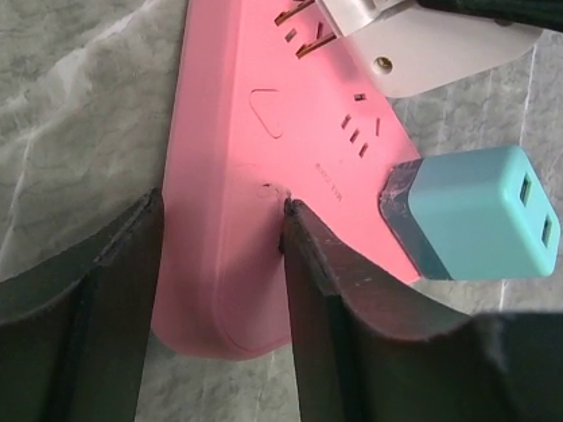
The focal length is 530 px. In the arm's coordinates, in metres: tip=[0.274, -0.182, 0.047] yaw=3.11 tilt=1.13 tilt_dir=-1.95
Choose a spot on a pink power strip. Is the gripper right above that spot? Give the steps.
Pink power strip: at (233, 157)
Spot straight below the gripper: (222, 207)
Offset right in the picture ~ -0.002 m
Offset up in the picture ~ 0.014 m
Picture right, in the arm's axes = (cos(yaw), sin(yaw)) = (cos(3.11), sin(3.11)) = (-1.000, 0.032)
Picture up, in the arm's axes = (-sin(yaw), cos(yaw)) = (-0.032, -1.000)
Move = offset right * picture right + offset up * picture up = -0.002 * (-1.000, 0.032) + 0.014 * (-0.032, -1.000) = (0.002, -0.014) m
Target = tip + move = (0.274, -0.182) + (0.002, -0.014) = (0.276, -0.196) m
Distance to move = sqrt(0.002**2 + (-0.014)**2) = 0.014 m
Lined up (within 0.02 m)? 0.014 < 0.02, so yes
